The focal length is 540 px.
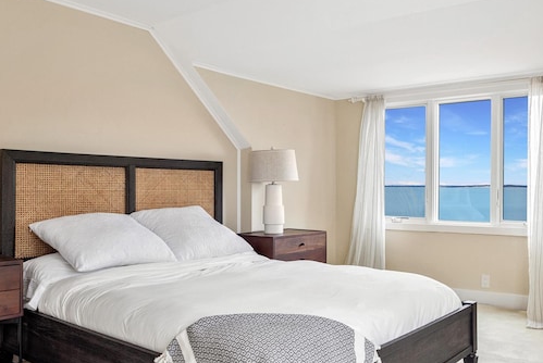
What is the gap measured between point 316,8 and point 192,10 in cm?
87

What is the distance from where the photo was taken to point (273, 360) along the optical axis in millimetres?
1862

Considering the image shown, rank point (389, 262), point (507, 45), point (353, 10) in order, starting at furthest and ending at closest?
point (389, 262) > point (507, 45) > point (353, 10)

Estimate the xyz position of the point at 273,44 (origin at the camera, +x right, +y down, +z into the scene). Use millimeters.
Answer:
(16, -1037, 4071)

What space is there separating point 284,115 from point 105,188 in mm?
2265

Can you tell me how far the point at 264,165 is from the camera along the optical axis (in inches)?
187

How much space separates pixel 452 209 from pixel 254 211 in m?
2.08

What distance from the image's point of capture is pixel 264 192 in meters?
5.03

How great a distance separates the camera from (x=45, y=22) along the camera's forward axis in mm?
3504

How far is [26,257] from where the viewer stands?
339cm

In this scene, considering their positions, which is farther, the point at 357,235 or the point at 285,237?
the point at 357,235

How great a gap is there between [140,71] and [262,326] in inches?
105

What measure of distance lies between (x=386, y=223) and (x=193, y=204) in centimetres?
238

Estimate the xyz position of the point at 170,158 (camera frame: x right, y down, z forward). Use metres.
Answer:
(-0.82, -0.19, 4.38)

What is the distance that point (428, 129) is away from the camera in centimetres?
568

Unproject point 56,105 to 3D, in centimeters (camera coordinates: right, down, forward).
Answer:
(-144, -51, 358)

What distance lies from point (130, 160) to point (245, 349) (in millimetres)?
2401

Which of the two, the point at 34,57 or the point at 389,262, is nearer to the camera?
the point at 34,57

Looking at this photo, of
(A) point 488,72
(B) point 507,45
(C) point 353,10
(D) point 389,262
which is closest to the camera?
(C) point 353,10

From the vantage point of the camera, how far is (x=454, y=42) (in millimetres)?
3970

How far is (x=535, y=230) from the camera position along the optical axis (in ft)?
15.7

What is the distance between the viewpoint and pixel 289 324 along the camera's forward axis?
83.8 inches
